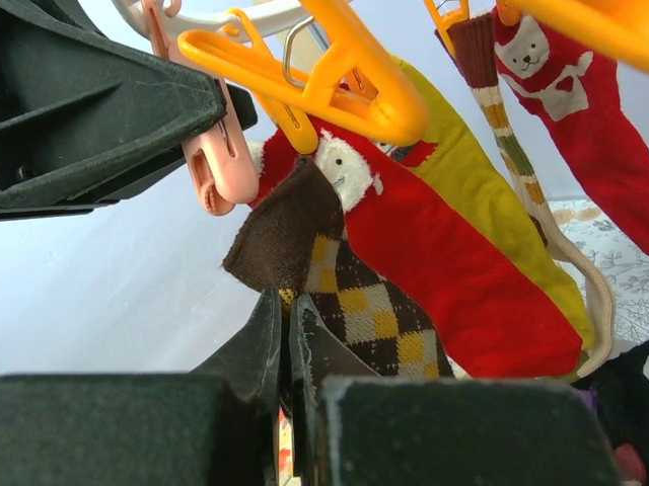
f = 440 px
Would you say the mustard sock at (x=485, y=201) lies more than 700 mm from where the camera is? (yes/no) no
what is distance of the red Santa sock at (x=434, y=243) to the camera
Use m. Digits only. 0.266
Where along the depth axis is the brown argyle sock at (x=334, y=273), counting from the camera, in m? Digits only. 0.156
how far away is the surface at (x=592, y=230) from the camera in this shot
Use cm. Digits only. 61.3
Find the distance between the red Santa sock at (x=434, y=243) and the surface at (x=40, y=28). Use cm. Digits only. 21.7
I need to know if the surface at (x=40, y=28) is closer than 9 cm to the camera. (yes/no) no
